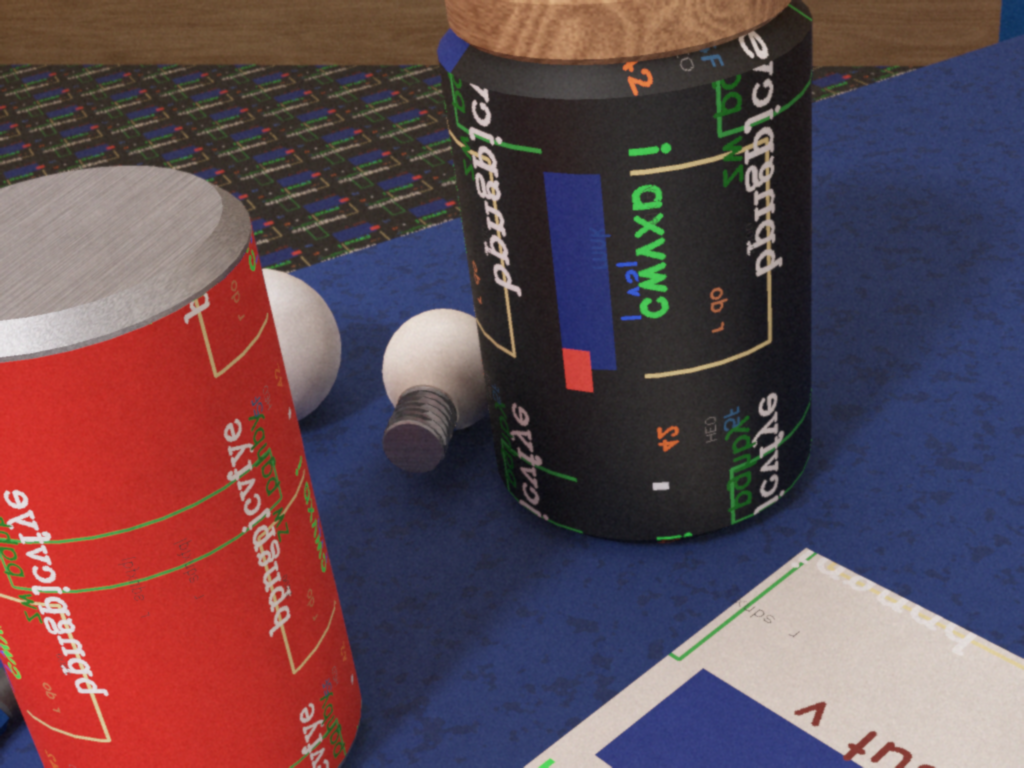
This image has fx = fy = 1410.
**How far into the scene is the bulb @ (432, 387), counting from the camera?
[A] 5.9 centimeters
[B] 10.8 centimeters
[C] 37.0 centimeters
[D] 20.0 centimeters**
C

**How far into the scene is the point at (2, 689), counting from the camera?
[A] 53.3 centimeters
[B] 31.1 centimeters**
B

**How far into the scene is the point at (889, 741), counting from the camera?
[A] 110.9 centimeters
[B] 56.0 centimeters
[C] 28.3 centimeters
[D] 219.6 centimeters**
C

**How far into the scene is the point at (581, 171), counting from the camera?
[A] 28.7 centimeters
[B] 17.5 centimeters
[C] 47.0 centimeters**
A

